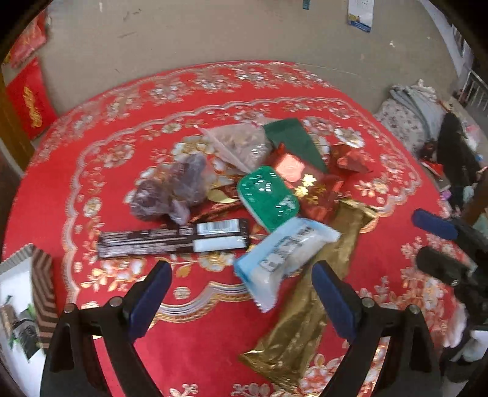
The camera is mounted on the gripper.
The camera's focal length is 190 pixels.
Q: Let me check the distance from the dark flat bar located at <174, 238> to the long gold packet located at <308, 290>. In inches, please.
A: 4.4 in
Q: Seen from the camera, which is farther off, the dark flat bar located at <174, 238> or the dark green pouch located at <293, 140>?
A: the dark green pouch
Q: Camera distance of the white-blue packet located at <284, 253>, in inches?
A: 4.9 in
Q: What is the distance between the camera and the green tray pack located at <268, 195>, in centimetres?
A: 15.9 cm
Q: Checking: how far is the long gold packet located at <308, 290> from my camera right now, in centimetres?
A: 12.0 cm
